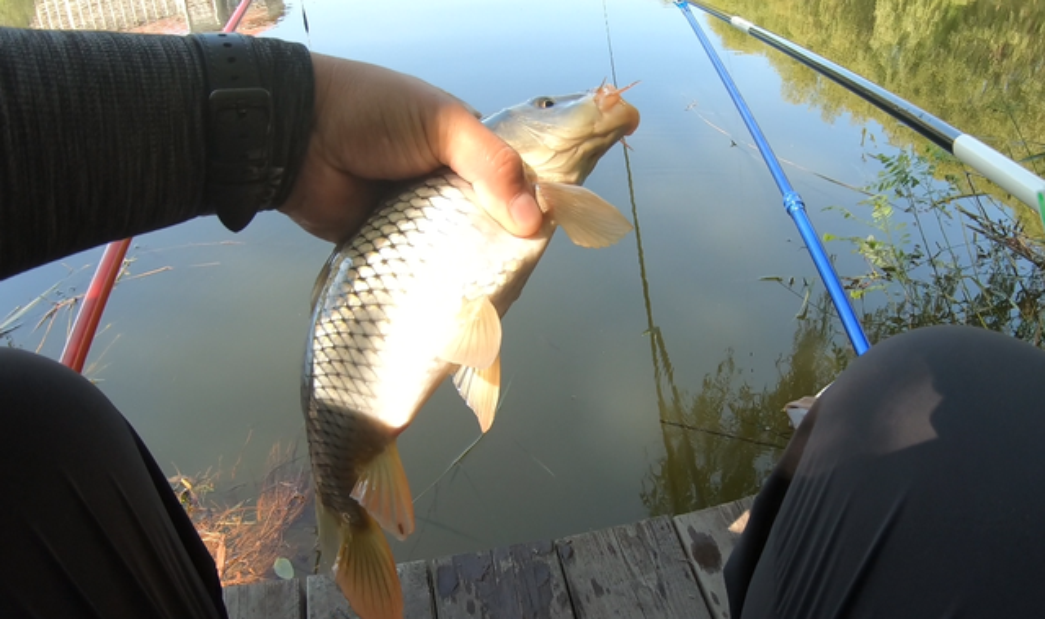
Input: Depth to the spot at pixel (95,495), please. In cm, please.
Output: Approx. 26.2 cm.
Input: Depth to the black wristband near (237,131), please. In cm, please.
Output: Approx. 31.2 cm.
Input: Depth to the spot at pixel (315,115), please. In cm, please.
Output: Approx. 33.6 cm.
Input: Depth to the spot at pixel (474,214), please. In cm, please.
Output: Approx. 33.6 cm.
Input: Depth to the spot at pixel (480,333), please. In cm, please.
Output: Approx. 33.0 cm.
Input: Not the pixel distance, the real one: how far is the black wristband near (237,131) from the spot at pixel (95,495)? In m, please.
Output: Approx. 0.131 m.
